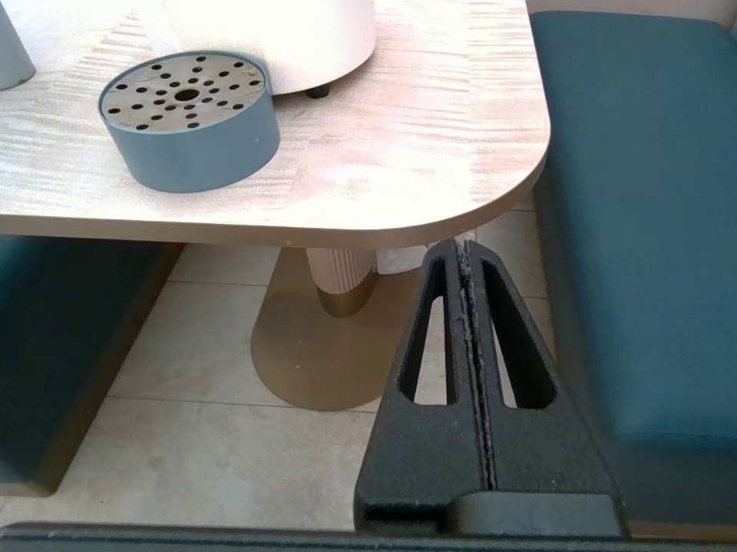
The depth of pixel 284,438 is 103.3 cm.
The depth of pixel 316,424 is 104.6 cm.
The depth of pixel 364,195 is 36.2 cm.
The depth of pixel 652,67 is 105.7 cm.
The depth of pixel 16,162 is 41.8 cm.
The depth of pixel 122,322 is 114.7 cm.
